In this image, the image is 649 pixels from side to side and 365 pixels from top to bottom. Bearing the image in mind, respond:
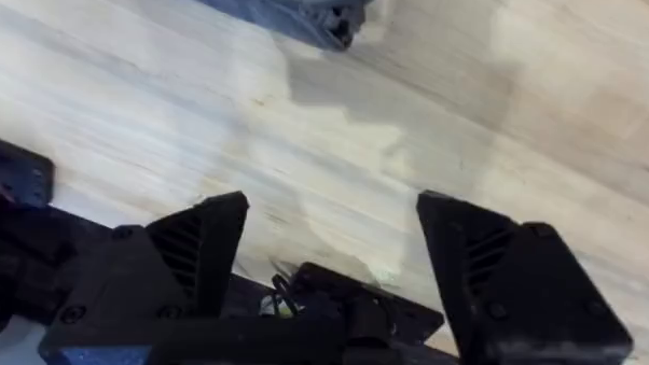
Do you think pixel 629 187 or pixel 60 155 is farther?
pixel 60 155

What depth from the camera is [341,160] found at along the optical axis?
39.2cm

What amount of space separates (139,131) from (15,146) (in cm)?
14.5

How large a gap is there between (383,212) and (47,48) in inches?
13.96

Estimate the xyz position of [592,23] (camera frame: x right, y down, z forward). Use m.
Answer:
(0.205, -0.122, 0.296)

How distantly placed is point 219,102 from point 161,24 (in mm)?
80

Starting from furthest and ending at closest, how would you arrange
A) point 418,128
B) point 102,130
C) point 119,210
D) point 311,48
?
point 119,210, point 102,130, point 418,128, point 311,48

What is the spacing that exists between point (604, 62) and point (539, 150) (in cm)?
8.7

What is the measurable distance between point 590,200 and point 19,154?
0.588 m

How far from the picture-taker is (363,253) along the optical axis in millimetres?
462

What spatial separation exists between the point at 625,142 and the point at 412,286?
269 millimetres

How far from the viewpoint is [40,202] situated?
45.4 cm

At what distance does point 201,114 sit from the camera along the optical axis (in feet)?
1.241

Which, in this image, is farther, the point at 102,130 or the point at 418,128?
the point at 102,130

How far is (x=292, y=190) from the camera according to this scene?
41.9 cm

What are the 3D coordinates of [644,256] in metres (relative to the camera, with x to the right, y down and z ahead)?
(0.345, 0.080, 0.423)

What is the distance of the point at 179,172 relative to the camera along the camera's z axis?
1.383ft

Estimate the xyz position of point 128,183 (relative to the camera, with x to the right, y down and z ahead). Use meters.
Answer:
(-0.215, 0.001, 0.436)

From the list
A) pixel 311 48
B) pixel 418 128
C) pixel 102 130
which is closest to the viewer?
pixel 311 48

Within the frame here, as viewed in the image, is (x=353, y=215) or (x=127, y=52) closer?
(x=127, y=52)

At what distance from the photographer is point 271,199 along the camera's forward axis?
43.0 cm

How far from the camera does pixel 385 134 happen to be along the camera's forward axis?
14.59 inches

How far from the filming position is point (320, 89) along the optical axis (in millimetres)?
351
